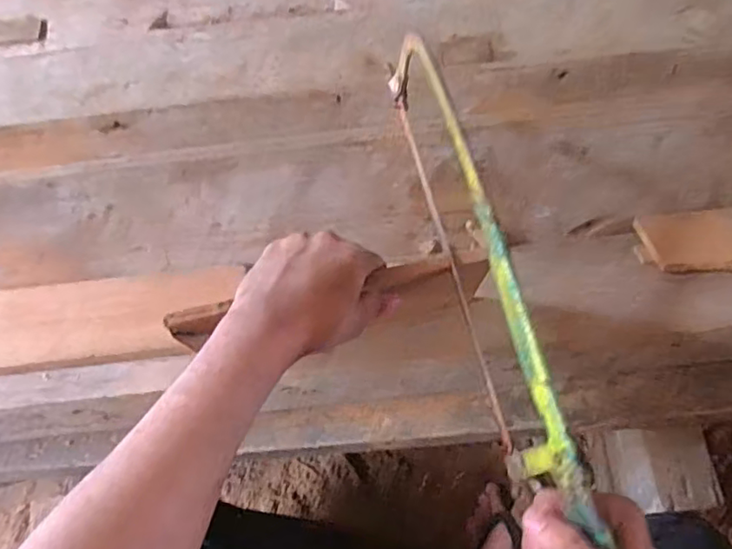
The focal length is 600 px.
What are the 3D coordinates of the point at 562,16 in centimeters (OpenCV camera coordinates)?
(22.0, -28.5, 70.5)

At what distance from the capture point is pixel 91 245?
1.974 feet

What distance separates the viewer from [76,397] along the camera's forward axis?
514mm

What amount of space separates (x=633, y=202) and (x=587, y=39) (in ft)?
0.651

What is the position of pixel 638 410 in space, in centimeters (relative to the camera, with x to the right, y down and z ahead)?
(25.9, 13.1, 55.6)

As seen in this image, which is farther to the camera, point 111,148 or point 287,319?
point 111,148

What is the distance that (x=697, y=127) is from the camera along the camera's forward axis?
0.615 metres

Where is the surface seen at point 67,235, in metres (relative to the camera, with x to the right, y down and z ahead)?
(-0.296, -0.035, 0.600)

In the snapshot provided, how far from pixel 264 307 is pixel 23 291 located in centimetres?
35.0

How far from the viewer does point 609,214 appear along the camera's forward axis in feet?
2.065

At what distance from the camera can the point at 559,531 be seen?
1.001 ft

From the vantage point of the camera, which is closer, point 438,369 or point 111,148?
point 438,369

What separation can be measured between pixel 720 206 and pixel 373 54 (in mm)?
404

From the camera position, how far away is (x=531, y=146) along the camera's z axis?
0.596 m

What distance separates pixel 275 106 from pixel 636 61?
361 millimetres

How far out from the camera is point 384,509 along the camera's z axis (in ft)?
2.556

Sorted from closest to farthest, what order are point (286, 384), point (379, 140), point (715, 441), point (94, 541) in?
point (94, 541) → point (286, 384) → point (379, 140) → point (715, 441)

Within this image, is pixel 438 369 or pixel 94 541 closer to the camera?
pixel 94 541

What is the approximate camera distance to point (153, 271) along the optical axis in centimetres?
61.6

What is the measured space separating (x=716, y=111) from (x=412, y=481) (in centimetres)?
56.0

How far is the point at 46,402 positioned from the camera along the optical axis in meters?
0.517

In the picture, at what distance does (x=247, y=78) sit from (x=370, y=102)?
168 millimetres

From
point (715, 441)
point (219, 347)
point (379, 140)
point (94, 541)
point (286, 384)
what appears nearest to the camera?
point (94, 541)
